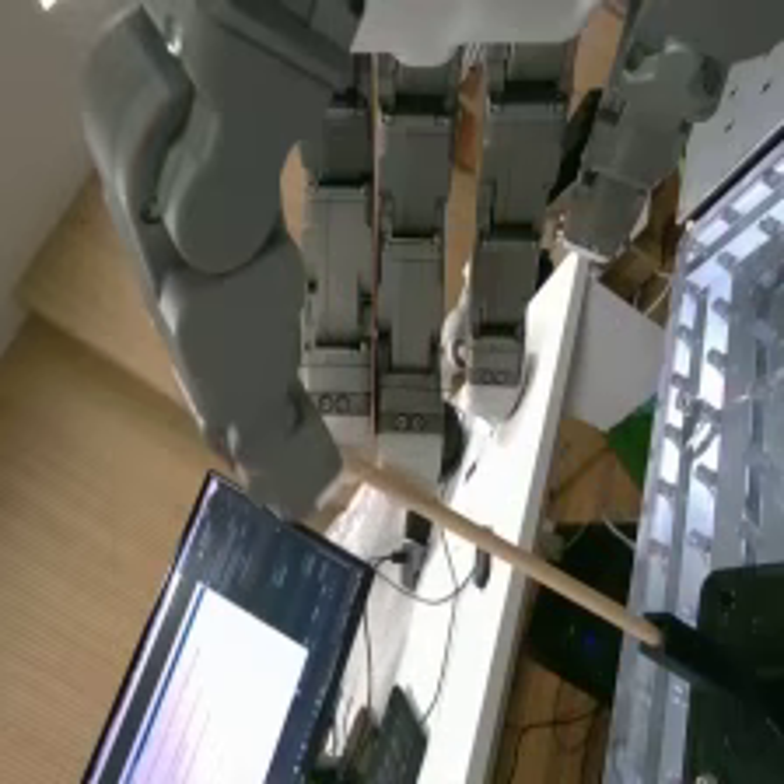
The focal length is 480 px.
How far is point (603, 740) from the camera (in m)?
1.267
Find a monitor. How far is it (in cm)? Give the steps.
Pixel: (229, 649)
Edges: (147, 627), (332, 702)
Span in pixels = sqrt((332 - 147)**2 + (702 - 627)**2) = 200 px
Real span ~ 32.2 cm
Depth = focal length * real span / span in pixels = 480 * 32.2 / 200 = 77.3 cm
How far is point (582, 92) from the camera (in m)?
2.592
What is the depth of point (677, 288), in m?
0.298
